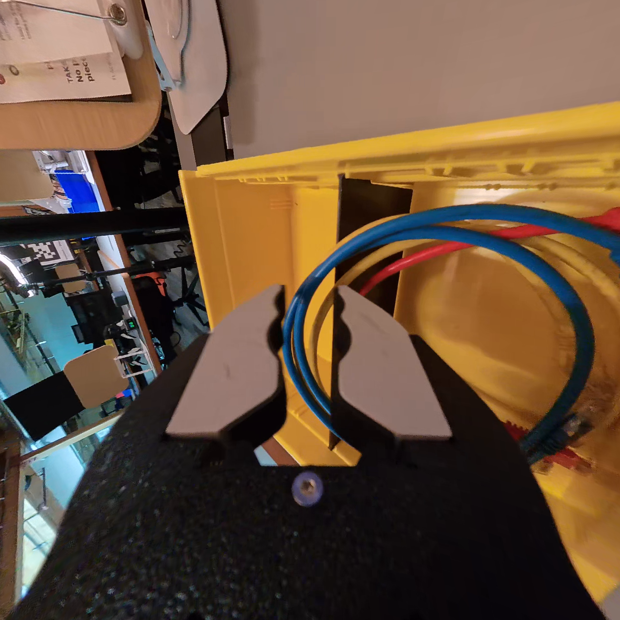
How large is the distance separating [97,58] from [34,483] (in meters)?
7.711

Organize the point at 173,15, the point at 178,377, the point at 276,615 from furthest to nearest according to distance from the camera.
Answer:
the point at 173,15 > the point at 178,377 > the point at 276,615

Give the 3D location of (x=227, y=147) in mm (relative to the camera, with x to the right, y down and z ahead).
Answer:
(-103, -203, 324)

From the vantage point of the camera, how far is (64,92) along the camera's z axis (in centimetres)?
20.1

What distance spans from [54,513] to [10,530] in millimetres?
544

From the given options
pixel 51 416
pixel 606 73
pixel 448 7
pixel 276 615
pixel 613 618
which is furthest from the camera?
pixel 51 416

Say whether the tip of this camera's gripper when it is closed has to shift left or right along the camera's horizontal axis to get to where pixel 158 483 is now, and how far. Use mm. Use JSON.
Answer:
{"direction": "left", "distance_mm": 31}

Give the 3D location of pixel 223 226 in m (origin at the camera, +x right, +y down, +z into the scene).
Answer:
(-0.077, -0.074, 0.232)

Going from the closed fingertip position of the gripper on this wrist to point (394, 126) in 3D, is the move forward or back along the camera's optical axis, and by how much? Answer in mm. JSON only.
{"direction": "forward", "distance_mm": 31}

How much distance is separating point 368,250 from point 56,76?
0.888ft

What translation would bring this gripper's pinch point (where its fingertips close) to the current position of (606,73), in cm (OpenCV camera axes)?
(12.4, -8.7, -3.5)

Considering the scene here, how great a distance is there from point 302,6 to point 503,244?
233mm

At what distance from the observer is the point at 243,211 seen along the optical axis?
240mm

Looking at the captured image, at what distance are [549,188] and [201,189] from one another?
0.225 m

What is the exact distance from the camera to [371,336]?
0.091 metres

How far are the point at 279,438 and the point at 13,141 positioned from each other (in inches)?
12.71

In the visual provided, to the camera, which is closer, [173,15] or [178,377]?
[178,377]

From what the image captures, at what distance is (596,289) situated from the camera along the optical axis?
4.95 inches

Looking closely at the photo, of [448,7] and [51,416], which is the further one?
[51,416]

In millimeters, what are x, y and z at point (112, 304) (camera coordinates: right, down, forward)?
(-1794, -45, 2363)

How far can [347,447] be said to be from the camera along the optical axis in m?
0.208

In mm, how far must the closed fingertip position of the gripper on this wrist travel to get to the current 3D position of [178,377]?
83

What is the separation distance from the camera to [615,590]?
0.162 meters

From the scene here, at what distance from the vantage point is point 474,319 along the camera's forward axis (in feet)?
0.572

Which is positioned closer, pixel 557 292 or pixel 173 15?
pixel 557 292

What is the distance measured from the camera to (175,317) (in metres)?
3.642

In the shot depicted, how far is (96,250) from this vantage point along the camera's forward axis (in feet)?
8.581
